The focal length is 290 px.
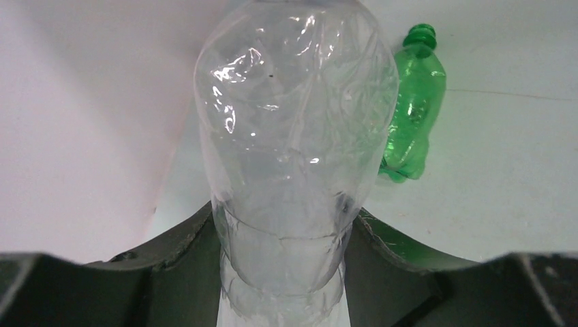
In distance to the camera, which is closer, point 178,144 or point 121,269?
point 121,269

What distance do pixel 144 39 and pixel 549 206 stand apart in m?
0.664

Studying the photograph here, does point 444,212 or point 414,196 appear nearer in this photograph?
point 444,212

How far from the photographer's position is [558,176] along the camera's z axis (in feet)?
0.702

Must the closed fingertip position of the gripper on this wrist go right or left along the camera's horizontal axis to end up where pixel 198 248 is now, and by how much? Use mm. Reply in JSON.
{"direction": "left", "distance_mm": 25}

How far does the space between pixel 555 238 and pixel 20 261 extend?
28.5cm

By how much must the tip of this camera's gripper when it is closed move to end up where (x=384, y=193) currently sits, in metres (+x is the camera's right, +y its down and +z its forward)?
(0.098, 0.013, 0.153)

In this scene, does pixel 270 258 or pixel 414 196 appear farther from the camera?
pixel 414 196

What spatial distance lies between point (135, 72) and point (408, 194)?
21.96 inches

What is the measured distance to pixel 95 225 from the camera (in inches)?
23.39

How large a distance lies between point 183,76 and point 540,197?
63.8 centimetres

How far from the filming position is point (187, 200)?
0.570m

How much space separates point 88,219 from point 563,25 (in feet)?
2.459

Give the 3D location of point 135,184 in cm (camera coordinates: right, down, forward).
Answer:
(-33.5, 4.3, 62.9)

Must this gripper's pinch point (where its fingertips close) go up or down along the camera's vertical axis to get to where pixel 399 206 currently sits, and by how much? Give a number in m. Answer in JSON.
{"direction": "down", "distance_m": 0.024}

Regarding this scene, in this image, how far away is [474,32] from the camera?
27.6 centimetres

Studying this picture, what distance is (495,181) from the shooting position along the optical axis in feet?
0.787

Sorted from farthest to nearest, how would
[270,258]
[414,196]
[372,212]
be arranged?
1. [372,212]
2. [414,196]
3. [270,258]

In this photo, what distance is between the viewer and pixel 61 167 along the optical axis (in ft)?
1.751

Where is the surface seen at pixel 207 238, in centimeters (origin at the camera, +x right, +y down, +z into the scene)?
(-2.8, 2.5, 9.6)

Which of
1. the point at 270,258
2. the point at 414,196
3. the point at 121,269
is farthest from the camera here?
the point at 414,196

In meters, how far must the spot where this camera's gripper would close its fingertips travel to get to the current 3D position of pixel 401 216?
0.178

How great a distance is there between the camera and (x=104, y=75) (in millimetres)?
547

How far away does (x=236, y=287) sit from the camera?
3.49 inches

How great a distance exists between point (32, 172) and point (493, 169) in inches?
26.71

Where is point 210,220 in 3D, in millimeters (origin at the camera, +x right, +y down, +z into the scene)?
(-29, 20, 106)

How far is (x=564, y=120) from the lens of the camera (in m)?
0.219
